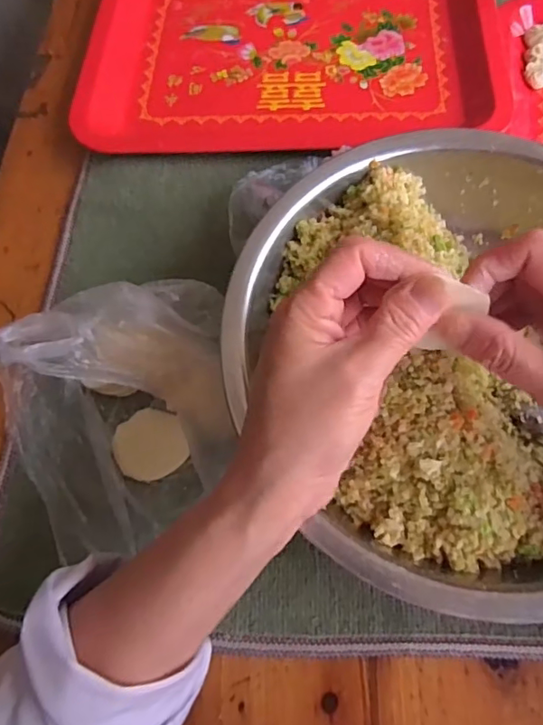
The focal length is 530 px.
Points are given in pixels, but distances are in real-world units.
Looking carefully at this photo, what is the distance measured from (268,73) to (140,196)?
0.561ft

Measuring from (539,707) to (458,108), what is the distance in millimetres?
426

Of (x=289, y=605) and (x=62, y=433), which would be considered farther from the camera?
(x=62, y=433)

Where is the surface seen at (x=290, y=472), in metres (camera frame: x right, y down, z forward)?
(0.008, 0.042, 0.216)

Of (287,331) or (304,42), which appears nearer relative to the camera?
(287,331)

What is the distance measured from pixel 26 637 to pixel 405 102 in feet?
1.48

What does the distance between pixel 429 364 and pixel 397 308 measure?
2.94 inches

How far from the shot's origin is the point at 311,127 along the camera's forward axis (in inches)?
17.25

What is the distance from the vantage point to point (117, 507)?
36.2 cm

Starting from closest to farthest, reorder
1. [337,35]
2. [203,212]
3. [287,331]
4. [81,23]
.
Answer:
[287,331] → [203,212] → [337,35] → [81,23]

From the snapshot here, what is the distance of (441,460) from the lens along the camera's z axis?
0.28 m

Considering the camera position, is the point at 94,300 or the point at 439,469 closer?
the point at 439,469

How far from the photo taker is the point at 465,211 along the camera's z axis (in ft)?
1.23

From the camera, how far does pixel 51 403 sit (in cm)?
37.3

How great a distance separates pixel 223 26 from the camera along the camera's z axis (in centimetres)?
49.4

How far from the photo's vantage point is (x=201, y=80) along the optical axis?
0.47m

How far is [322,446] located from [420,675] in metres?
0.19

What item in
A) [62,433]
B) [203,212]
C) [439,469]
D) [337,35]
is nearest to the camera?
[439,469]

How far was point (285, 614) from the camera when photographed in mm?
336

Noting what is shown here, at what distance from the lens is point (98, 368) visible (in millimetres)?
291

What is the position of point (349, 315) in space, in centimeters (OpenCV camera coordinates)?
(3.9, -2.5, 26.4)

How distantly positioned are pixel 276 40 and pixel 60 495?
17.10 inches

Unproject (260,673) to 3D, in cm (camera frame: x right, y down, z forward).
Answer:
(-0.5, 17.7, 33.4)
